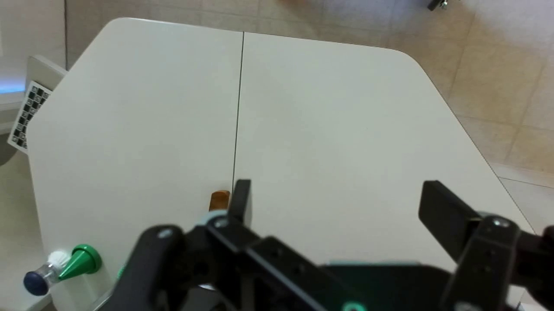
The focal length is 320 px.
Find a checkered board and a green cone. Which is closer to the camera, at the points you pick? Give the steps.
Checkered board: pixel (37, 94), depth ~ 87.9 cm
Green cone: pixel (85, 261), depth ~ 66.1 cm
Comparison: 66.1 < 87.9
Closer: green cone
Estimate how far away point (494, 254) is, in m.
0.091
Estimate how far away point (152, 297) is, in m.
0.081
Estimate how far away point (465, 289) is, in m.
0.075
